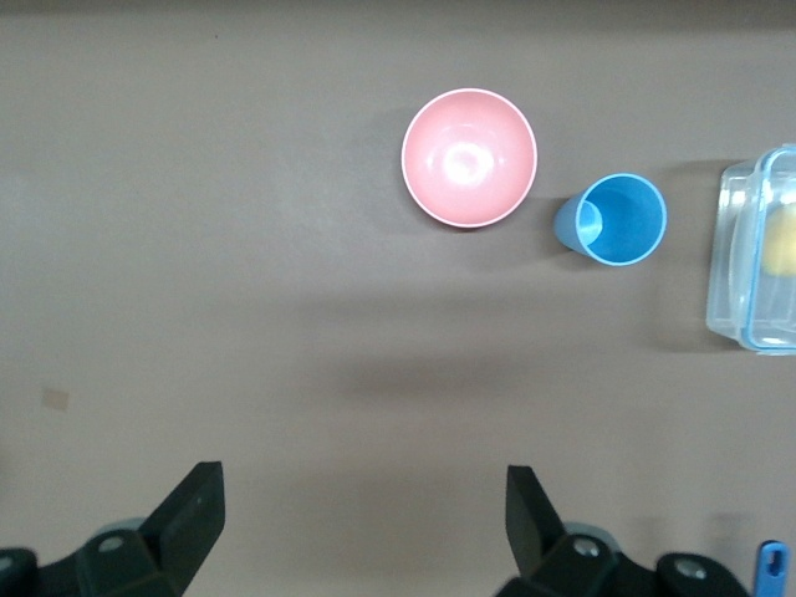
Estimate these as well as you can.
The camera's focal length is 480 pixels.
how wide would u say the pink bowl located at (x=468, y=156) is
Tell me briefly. The pink bowl located at (x=468, y=156): about 13.7 centimetres.
